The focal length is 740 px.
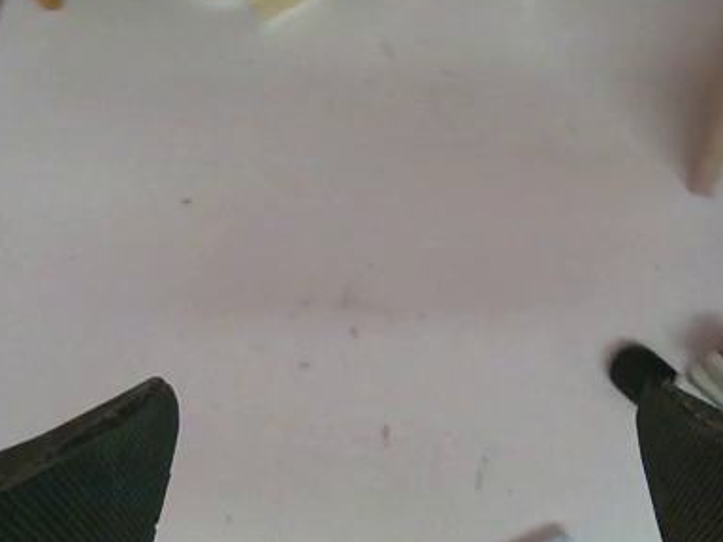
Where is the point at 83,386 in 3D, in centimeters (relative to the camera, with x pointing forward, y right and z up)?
(45.4, -16.6, -7.0)

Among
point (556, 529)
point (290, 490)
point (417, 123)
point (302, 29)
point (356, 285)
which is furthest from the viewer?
point (302, 29)

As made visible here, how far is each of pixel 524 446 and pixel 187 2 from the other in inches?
15.66

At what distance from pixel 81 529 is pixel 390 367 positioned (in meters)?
0.316

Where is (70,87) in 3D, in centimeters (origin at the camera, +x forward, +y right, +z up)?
(54.9, -20.7, 13.1)

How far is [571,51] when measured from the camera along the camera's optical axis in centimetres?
47.2

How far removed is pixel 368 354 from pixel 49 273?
0.220 metres

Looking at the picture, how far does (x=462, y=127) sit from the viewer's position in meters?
0.468

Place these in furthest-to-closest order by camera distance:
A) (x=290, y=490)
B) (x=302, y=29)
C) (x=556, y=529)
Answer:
(x=302, y=29), (x=290, y=490), (x=556, y=529)

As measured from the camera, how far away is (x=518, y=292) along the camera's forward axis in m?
0.418

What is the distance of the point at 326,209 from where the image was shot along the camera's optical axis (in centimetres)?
46.5

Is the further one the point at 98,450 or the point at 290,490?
the point at 290,490

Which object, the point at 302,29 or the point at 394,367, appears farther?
the point at 302,29

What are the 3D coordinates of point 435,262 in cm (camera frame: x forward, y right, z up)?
(43.6, 4.4, 0.5)

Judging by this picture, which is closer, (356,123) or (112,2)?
(356,123)

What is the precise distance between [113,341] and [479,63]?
0.952 ft

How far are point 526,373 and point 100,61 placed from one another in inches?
14.91

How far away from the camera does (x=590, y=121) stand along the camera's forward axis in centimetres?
45.0

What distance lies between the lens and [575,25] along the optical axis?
0.479m

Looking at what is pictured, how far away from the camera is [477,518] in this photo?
376mm

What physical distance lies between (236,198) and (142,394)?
0.355m

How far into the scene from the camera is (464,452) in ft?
1.279

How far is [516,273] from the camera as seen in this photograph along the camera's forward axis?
0.423m
